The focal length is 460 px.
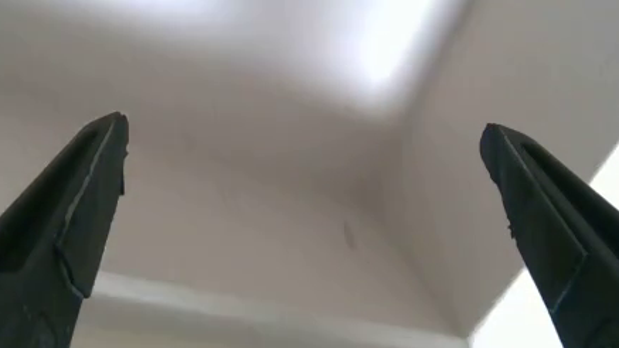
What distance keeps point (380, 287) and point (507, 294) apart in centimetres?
5.6

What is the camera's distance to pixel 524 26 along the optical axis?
0.232 metres

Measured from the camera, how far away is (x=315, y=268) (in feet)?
0.728

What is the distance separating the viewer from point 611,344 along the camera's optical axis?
0.275 ft

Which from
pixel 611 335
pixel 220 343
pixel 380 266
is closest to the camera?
pixel 611 335

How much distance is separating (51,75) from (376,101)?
0.196 metres

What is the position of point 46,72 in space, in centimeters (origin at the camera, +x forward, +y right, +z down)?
(24.4, -14.7, -5.7)

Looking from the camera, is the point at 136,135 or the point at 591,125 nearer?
the point at 591,125

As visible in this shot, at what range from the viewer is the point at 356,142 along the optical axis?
0.312 m

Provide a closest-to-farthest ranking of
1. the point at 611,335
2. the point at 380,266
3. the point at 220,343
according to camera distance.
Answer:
the point at 611,335 < the point at 220,343 < the point at 380,266

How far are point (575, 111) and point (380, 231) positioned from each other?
0.128 m

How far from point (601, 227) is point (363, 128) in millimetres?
222

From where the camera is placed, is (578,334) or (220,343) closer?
(578,334)

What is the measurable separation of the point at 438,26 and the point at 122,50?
0.189 meters

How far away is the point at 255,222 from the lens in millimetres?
238

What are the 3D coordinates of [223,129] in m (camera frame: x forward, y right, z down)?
(0.285, -0.054, -0.028)

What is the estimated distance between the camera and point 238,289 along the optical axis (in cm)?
18.5

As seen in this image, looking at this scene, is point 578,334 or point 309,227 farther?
point 309,227

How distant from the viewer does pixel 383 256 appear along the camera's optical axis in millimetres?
259

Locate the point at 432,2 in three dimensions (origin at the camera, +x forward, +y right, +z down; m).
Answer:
(0.282, 0.075, -0.105)

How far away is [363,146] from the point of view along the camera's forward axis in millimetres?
313

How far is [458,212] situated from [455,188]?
0.54 inches

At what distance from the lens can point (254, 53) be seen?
27.1cm
